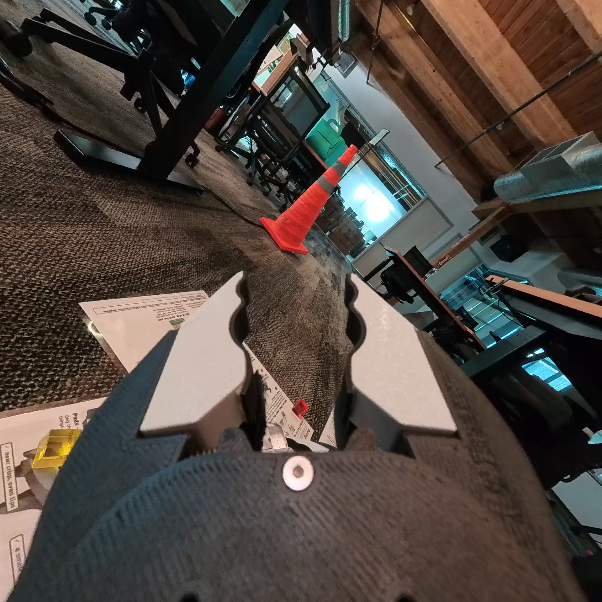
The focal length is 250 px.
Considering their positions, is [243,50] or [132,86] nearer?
[243,50]

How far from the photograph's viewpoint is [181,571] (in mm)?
39

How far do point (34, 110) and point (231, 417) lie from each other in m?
0.969

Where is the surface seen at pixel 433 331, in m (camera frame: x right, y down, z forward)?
(1.714, 0.399, 3.260)

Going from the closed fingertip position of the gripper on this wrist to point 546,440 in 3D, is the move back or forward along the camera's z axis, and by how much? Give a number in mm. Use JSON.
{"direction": "forward", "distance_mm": 1149}

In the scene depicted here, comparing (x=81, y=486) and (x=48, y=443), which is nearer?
(x=81, y=486)

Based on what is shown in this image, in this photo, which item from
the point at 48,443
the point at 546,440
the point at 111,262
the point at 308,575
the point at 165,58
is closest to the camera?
the point at 308,575

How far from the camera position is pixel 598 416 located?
1196 mm

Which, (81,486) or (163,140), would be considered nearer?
(81,486)

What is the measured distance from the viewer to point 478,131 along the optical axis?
4.483 m

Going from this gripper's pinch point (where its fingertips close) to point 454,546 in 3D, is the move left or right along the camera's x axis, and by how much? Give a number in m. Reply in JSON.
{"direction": "right", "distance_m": 0.025}

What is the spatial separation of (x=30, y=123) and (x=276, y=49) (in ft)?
11.043

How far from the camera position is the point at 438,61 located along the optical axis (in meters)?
4.290

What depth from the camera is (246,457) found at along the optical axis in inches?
2.08

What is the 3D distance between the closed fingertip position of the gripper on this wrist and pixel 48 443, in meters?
0.293

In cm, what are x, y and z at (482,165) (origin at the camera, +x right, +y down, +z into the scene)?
(350.3, -262.0, 486.9)

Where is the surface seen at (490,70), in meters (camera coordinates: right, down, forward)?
(2.494, -3.039, 3.328)

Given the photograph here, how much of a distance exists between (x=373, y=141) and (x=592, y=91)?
2.606 metres

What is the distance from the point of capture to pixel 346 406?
0.079 m

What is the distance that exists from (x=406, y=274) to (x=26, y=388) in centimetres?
310.3

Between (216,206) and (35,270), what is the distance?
3.104 feet

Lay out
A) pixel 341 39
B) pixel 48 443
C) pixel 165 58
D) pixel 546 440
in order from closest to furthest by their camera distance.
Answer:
pixel 48 443, pixel 165 58, pixel 546 440, pixel 341 39

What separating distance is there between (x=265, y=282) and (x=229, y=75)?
65.0 cm

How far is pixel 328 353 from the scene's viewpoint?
3.284ft

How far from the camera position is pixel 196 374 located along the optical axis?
0.246 ft

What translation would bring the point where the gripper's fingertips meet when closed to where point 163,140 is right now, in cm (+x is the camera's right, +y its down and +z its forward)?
(-42.8, -48.4, 63.5)

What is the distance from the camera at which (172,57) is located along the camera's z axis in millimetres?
984
